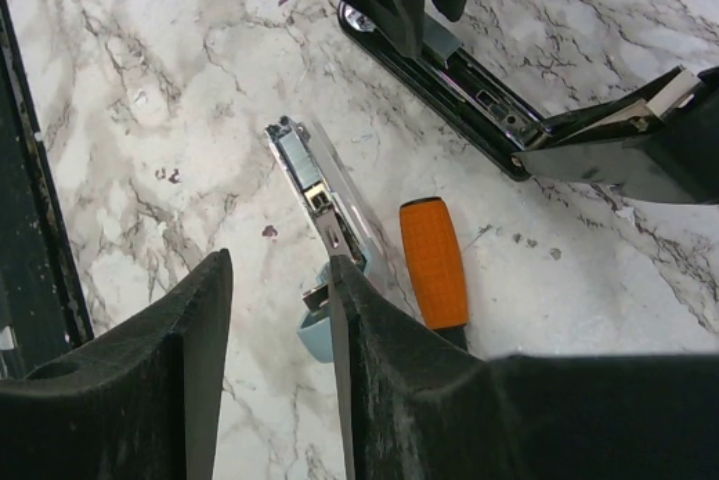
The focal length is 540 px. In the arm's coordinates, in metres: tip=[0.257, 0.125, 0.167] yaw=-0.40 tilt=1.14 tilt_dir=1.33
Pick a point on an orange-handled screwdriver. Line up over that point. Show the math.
Orange-handled screwdriver: at (434, 262)
Going straight down, the gripper lands at: (387, 298)
Offset right in the image: about 0.030 m
Offset up in the image: about 0.015 m
Image right, in the arm's axes = (cos(yaw), sin(yaw)) = (cos(-0.40), sin(-0.40)) = (0.921, -0.389)
Image up, in the arm's axes = (-sin(yaw), cos(yaw)) = (0.389, 0.921)
Move = offset right * image right + offset up * image up = 0.030 * (0.921, -0.389) + 0.015 * (0.389, 0.921) = (0.033, 0.002) m
Goal = tip + move = (0.257, 0.125) + (0.033, 0.002) = (0.290, 0.127) m
Length of the move = sqrt(0.033^2 + 0.002^2) = 0.033 m
Lined up before the move (within 0.02 m)? 0.033 >= 0.02, so no
